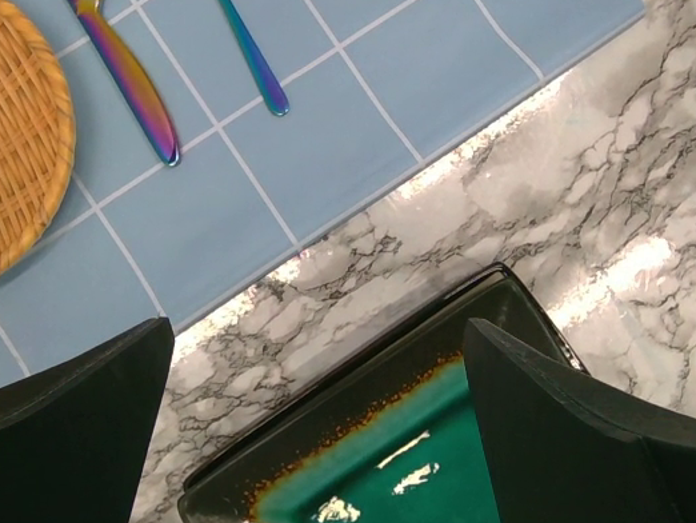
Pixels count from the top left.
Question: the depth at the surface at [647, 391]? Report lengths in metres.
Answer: 0.30 m.

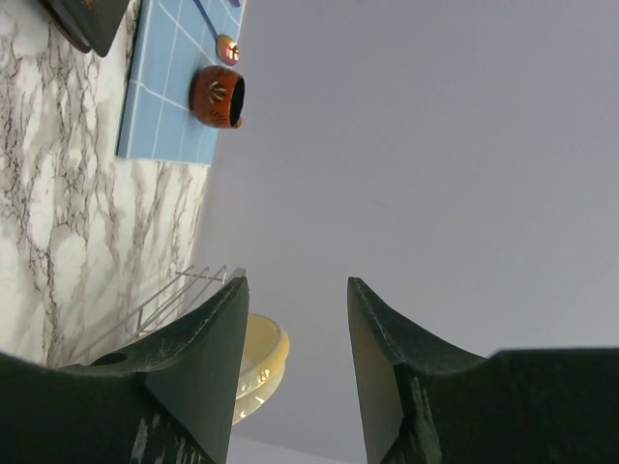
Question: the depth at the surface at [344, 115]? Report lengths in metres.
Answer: 0.68 m.

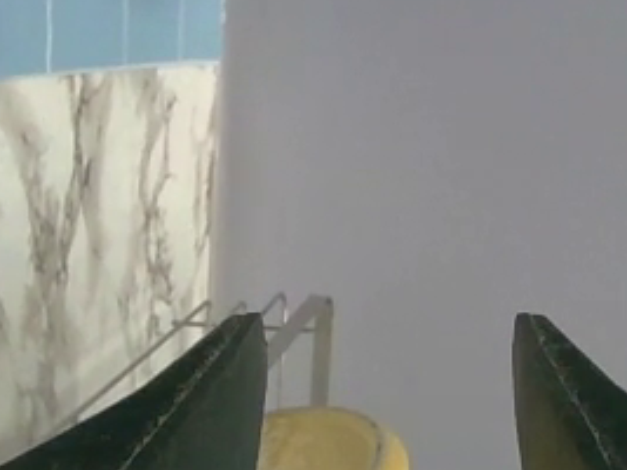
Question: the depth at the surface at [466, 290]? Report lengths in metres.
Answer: 0.71 m.

